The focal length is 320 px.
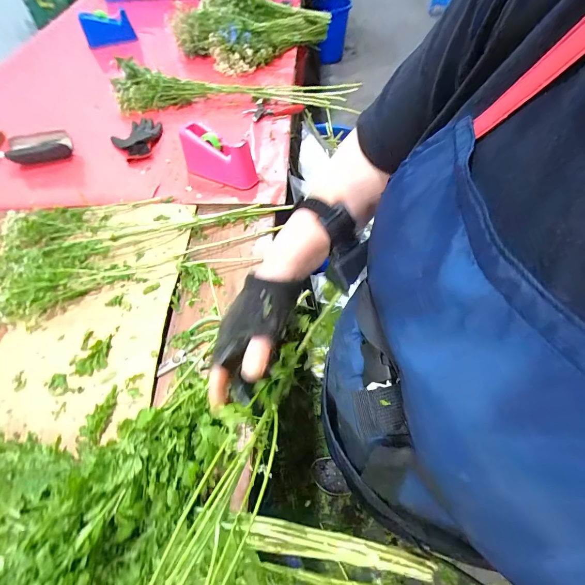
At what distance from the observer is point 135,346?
0.572 meters

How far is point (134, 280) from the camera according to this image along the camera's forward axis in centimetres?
65.3

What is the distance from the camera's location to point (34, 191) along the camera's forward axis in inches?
37.23

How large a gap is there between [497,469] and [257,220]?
679 millimetres

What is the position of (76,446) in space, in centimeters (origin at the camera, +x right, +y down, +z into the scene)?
(-32.7, 23.3, 47.9)

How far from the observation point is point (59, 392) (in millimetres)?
533

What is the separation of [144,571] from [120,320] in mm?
397

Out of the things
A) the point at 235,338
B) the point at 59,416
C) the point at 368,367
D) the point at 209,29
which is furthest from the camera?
the point at 209,29

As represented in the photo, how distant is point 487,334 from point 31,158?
1.159 meters

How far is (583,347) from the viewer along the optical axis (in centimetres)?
11.6

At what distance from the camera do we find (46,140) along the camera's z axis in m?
0.896

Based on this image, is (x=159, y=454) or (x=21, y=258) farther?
(x=21, y=258)

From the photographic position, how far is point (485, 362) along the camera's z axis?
0.480ft

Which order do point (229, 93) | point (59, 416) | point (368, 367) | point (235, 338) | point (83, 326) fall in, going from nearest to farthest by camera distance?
point (368, 367) < point (235, 338) < point (59, 416) < point (83, 326) < point (229, 93)

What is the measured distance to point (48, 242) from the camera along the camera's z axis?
0.693 m

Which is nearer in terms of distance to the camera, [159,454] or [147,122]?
[159,454]

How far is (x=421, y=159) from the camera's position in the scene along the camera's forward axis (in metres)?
0.203

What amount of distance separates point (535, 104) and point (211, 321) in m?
0.540

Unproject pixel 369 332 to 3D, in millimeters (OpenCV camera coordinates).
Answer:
(66, 34, 271)

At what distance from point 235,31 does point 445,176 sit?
4.690 ft

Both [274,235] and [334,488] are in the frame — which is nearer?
[274,235]

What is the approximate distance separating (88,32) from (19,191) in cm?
97.2

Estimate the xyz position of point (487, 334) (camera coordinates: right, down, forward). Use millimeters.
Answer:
(89, 19, 144)
